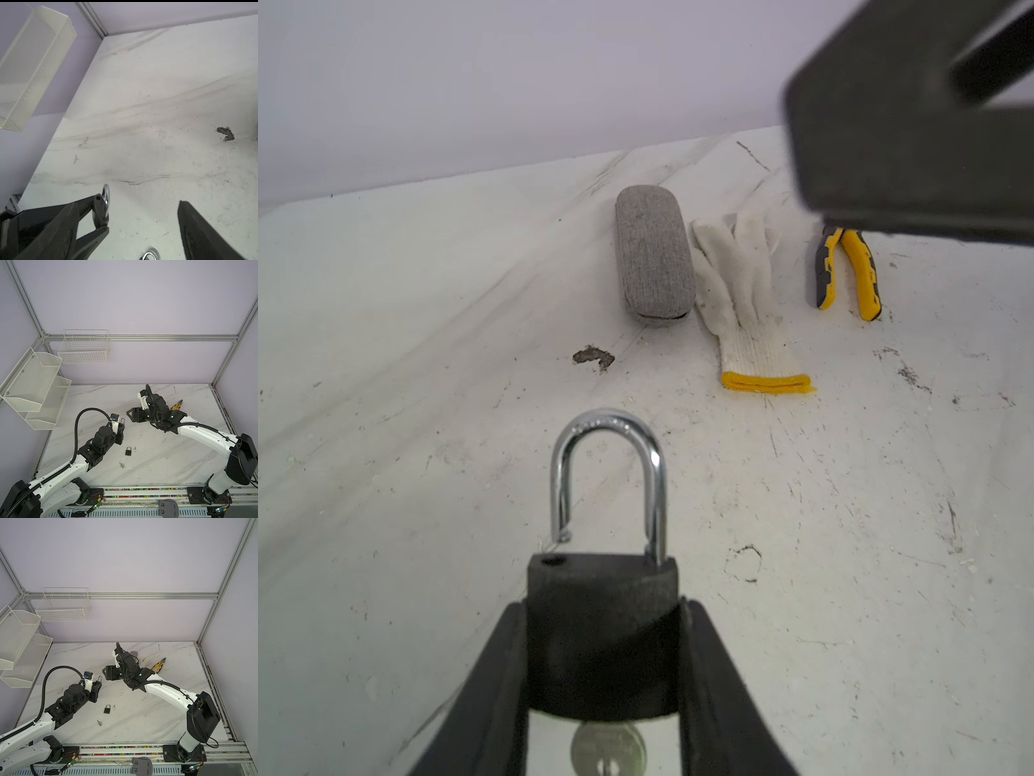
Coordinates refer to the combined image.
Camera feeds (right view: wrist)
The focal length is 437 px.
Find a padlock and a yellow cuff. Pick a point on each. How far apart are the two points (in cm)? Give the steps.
Padlock: at (605, 645), depth ~ 8.6 cm
Yellow cuff: at (768, 384), depth ~ 32.4 cm
Gap in the image plane ~ 12.9 cm
Depth gap = 32.4 - 8.6 = 23.8 cm
Total distance = sqrt(gap in the image plane**2 + depth gap**2) = sqrt(12.9**2 + 23.8**2) = 27.1 cm
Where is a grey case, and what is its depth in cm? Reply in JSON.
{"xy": [653, 253], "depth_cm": 35.8}
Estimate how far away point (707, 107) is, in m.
0.559
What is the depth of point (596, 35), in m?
0.453
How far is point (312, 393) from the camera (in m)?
0.302
